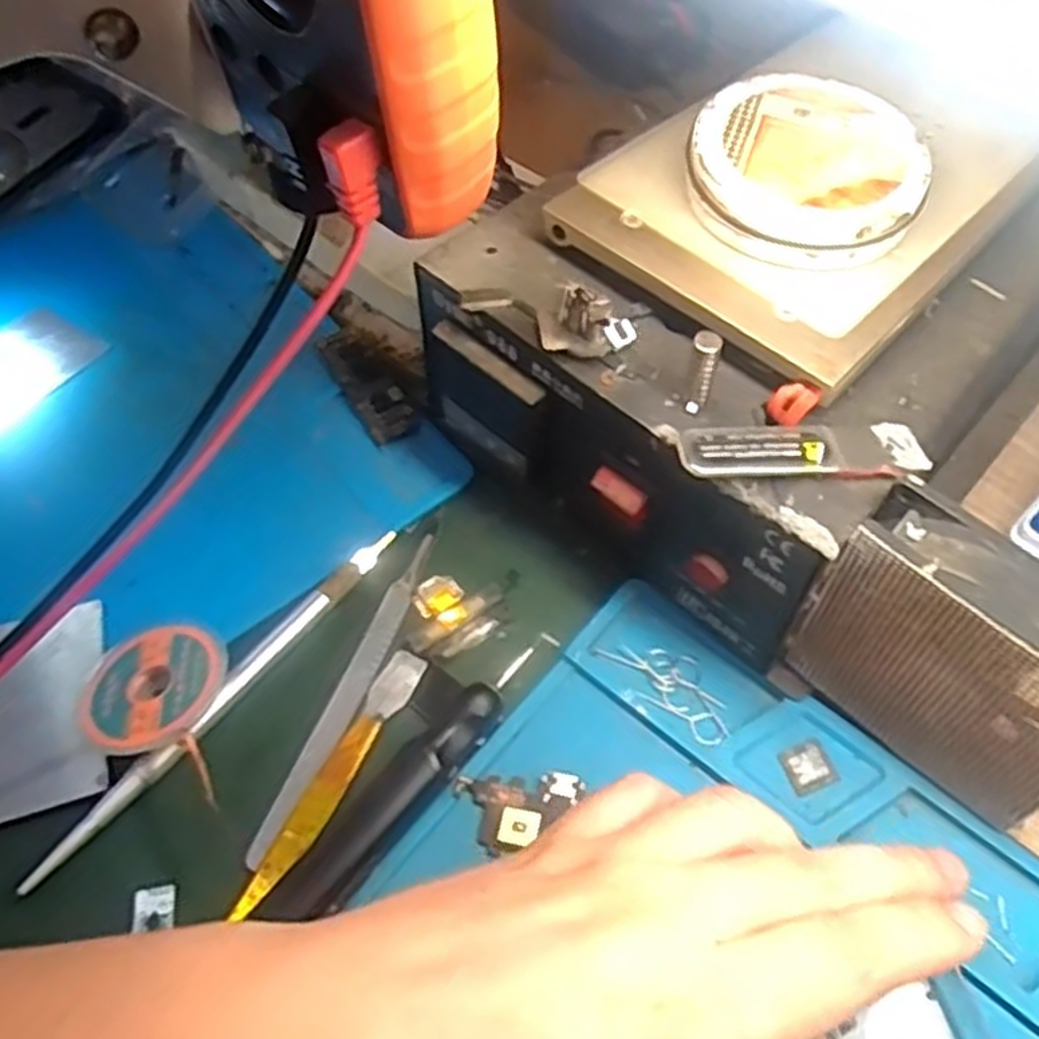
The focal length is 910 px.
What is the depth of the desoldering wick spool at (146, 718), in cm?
28.4
